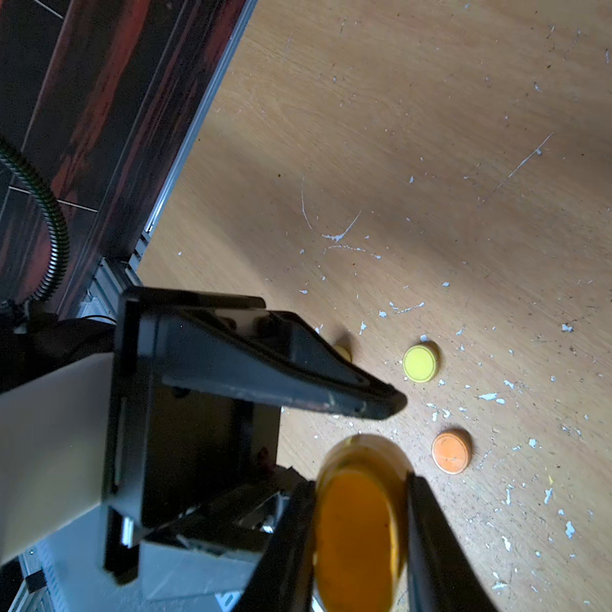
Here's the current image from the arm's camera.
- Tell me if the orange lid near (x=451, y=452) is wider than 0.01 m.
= Yes.
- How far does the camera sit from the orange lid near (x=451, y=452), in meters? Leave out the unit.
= 0.299
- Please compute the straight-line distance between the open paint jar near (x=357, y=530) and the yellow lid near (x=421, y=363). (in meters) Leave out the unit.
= 0.245
